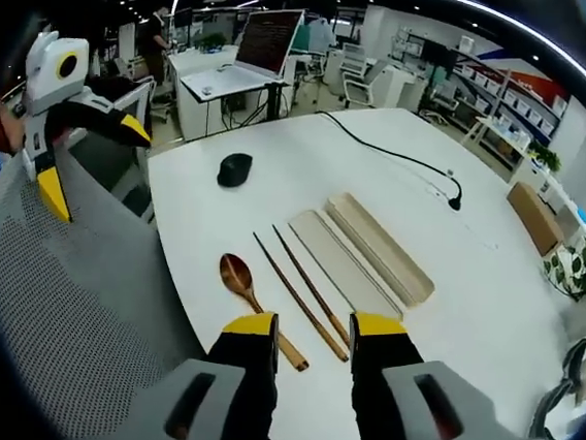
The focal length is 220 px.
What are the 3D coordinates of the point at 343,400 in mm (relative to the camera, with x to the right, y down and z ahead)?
(54, 218, 190)

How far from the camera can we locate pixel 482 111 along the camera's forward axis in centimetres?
343.9

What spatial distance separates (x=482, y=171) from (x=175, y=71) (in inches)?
92.03

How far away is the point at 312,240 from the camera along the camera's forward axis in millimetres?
347

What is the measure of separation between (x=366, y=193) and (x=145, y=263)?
43.4 centimetres

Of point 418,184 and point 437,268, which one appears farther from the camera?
point 418,184

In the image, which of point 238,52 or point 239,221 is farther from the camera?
point 238,52

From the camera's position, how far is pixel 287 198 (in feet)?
1.329

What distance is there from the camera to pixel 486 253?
355 millimetres

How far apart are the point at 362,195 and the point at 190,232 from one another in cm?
33.8

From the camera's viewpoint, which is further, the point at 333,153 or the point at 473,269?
the point at 333,153

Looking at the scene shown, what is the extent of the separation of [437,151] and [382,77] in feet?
10.659

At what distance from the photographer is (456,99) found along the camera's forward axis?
361.6cm

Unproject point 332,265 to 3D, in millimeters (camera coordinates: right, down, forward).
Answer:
(59, 69, 318)

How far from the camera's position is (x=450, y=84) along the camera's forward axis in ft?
10.477

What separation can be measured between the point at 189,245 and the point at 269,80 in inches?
21.21

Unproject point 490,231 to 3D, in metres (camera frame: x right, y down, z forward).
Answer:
(0.527, 0.036, 0.405)

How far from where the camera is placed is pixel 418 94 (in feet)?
10.763

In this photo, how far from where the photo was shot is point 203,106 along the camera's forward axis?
71.64 inches

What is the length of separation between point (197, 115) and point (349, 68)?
9.533 feet

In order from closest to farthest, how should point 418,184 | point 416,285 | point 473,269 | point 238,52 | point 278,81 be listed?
point 416,285 → point 473,269 → point 418,184 → point 278,81 → point 238,52

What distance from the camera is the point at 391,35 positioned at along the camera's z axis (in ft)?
12.870

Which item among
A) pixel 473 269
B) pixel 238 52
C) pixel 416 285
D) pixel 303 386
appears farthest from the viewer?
pixel 238 52
